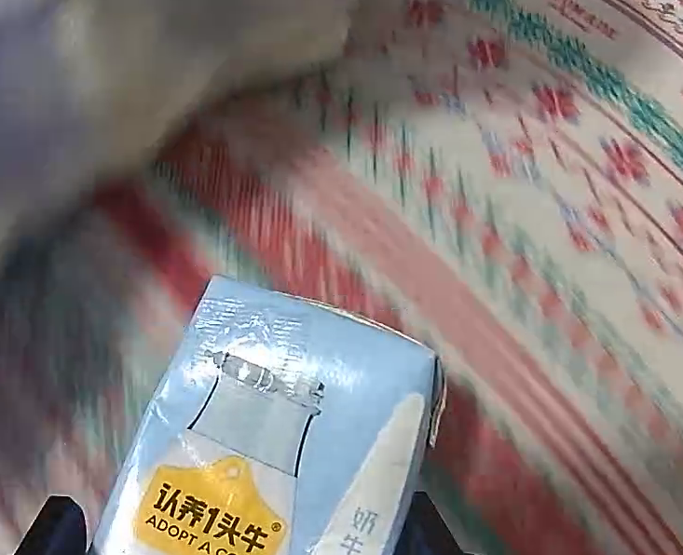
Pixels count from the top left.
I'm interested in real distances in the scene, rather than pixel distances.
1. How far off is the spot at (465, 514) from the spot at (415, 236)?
7.4 centimeters
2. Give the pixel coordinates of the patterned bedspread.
(632, 215)
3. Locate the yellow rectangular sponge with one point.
No yellow rectangular sponge in view, so I can't say.
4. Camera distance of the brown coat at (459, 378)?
I can't see the brown coat here.
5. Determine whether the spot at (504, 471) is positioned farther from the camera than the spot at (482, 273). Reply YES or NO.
NO
